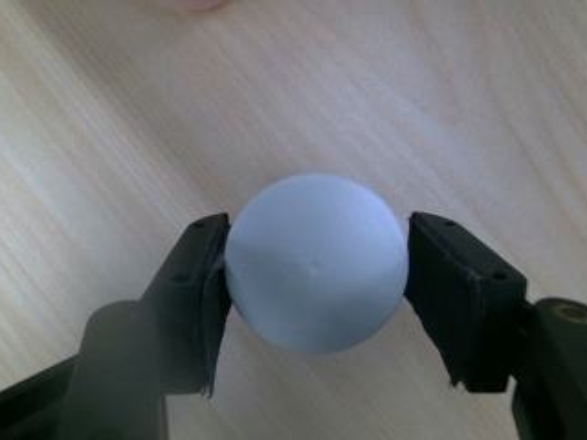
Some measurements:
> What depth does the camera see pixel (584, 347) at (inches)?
2.2 in or so.
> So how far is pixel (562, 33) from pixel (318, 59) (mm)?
Roughly 82 mm in a straight line.
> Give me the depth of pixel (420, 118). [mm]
Depth: 138 mm.
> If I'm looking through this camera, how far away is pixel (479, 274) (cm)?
Close to 6.9 cm.
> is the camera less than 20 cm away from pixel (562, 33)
Yep.
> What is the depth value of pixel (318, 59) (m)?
Maybe 0.136 m.
